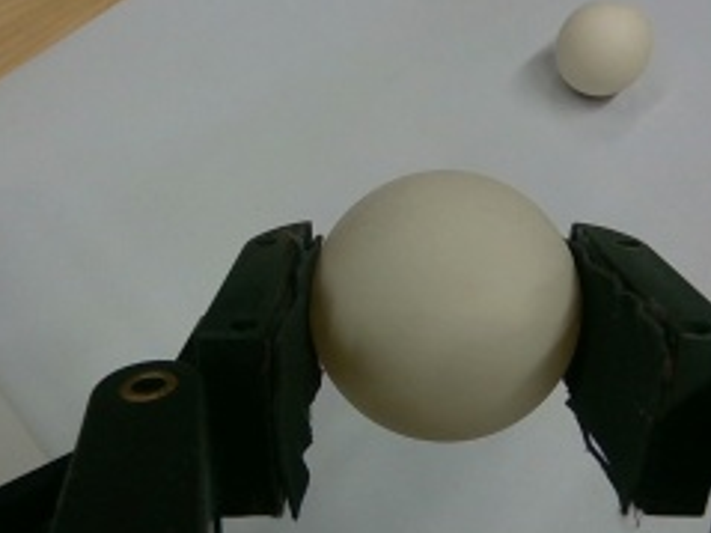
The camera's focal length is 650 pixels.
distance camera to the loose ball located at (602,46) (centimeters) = 26.4
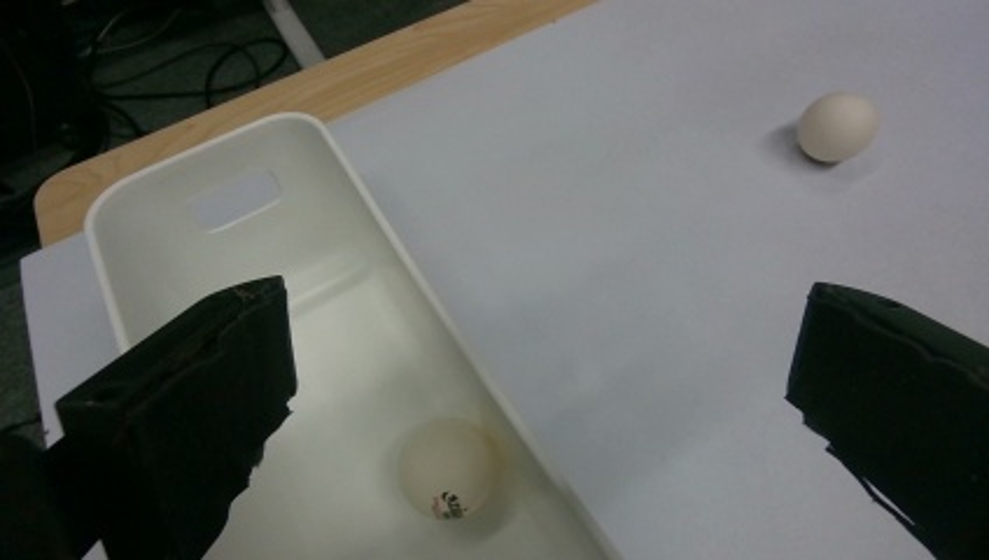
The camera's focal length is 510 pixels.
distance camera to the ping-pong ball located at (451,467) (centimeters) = 22.4
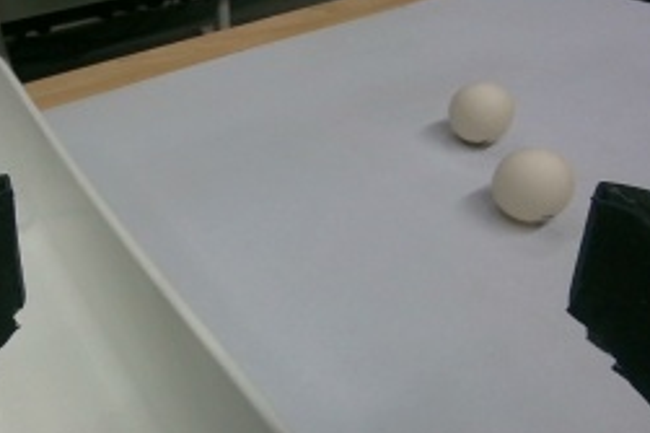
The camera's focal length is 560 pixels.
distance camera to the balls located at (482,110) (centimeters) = 35.2
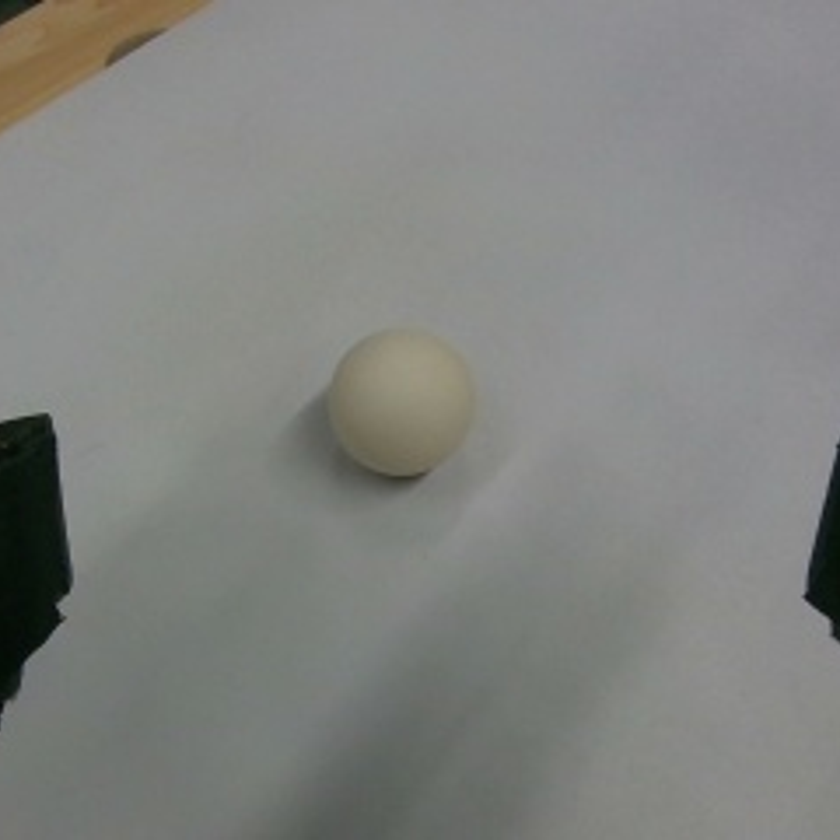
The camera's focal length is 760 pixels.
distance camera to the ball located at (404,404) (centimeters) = 19.4
